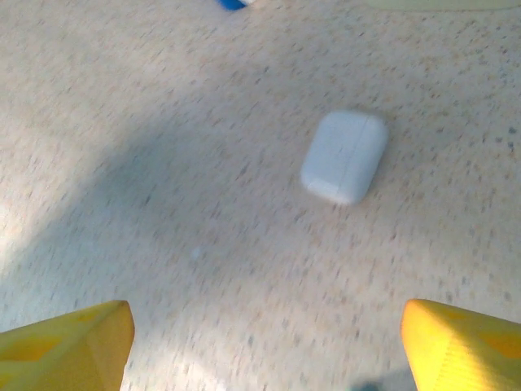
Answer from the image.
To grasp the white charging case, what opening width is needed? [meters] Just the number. 0.044
